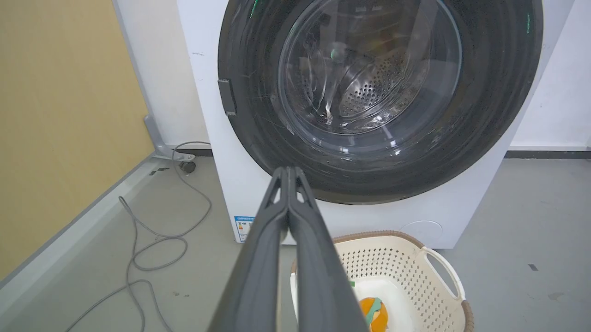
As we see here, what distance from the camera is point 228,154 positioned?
19.44 inches

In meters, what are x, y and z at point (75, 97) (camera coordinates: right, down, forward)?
(-0.700, -0.202, 0.699)

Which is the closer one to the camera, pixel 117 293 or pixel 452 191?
pixel 452 191

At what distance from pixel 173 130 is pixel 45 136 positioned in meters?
0.505

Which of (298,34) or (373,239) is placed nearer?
(298,34)

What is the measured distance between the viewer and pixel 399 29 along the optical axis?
1.208 ft

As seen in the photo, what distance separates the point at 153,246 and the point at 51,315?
0.279 meters

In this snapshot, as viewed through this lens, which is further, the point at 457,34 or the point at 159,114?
the point at 159,114

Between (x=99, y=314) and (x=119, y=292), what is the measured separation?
2.40 inches

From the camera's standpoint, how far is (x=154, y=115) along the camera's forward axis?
1.069 m

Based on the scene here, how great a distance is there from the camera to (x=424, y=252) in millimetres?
472

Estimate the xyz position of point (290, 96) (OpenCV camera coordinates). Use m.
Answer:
(-0.004, -0.124, 0.440)

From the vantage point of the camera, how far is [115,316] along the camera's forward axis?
536mm

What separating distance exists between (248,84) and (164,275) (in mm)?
589

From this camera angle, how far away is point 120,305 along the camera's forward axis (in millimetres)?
558

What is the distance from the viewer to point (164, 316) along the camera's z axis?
535 millimetres

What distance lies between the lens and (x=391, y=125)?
46.3 centimetres

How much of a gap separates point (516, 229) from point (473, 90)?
2.034 ft

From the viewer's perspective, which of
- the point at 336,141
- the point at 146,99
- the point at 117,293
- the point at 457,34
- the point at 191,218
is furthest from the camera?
the point at 146,99

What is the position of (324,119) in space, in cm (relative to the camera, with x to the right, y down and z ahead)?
(6.6, -8.5, 47.8)

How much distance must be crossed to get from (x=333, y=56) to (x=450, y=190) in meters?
0.389

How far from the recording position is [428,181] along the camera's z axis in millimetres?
436

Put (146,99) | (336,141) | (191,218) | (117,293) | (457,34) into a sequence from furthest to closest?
1. (146,99)
2. (191,218)
3. (117,293)
4. (336,141)
5. (457,34)
